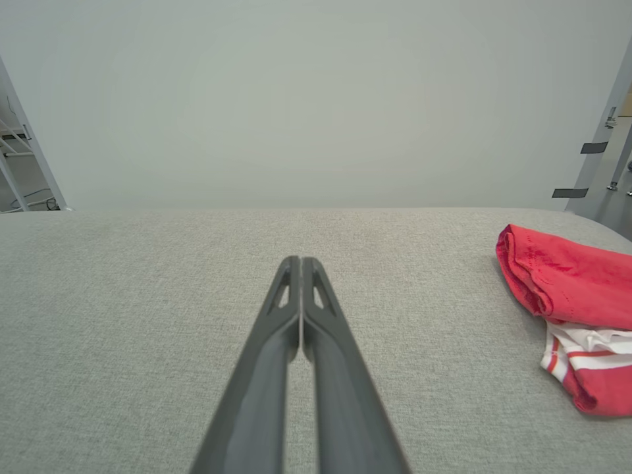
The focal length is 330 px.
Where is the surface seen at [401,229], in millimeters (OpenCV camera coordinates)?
(106, -9, 417)

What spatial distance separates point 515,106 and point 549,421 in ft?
1.889

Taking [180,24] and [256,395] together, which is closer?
[256,395]

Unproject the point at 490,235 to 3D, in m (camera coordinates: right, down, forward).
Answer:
(0.208, -0.002, 0.402)

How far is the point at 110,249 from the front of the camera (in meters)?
0.376

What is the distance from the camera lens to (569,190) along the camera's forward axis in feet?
2.263

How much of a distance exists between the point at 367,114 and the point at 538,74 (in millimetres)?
296

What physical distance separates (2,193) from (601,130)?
2529 millimetres

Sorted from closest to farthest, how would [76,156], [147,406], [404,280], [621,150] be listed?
[147,406] < [404,280] < [76,156] < [621,150]

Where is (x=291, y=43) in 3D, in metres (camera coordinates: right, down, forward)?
(-0.045, -0.347, 0.570)

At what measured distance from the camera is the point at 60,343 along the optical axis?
0.254 metres

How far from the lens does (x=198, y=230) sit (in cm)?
41.7

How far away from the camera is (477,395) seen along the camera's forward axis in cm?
22.3

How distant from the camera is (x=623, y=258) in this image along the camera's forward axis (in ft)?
0.990

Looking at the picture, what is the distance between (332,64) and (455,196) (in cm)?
37.2

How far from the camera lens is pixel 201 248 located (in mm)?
374

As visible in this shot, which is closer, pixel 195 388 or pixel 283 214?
pixel 195 388

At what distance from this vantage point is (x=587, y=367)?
221 mm

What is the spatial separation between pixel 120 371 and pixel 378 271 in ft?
0.803

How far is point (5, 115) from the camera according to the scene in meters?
2.348

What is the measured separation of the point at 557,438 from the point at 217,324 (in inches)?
9.68

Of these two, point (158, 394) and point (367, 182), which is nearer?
point (158, 394)

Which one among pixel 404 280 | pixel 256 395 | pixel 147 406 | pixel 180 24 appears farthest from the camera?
pixel 180 24
